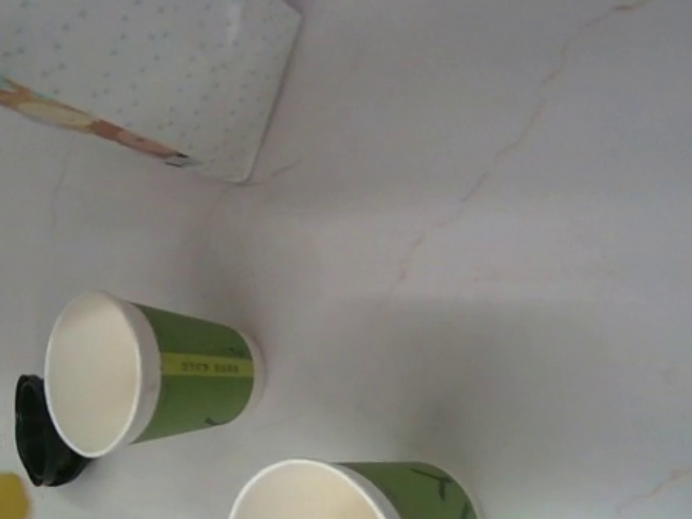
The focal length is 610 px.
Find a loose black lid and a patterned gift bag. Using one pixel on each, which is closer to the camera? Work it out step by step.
Loose black lid: at (40, 432), depth ≈ 50.3 cm
Patterned gift bag: at (95, 62), depth ≈ 30.0 cm
Comparison: 30.0 < 50.3
Closer: patterned gift bag
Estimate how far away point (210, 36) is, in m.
0.34
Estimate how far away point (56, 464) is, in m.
0.47
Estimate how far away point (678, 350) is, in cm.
25.6
